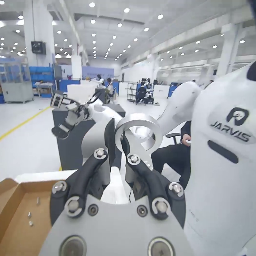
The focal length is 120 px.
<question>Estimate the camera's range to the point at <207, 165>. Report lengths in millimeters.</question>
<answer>Approx. 272 mm</answer>
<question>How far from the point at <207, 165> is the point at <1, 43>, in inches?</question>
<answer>Approx. 339 in</answer>
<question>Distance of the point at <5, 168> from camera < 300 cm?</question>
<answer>Yes</answer>
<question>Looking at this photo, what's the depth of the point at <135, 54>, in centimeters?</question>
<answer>Approx. 713 cm</answer>
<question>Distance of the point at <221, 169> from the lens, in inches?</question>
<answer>Approx. 9 in</answer>
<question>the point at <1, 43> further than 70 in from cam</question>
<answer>Yes</answer>
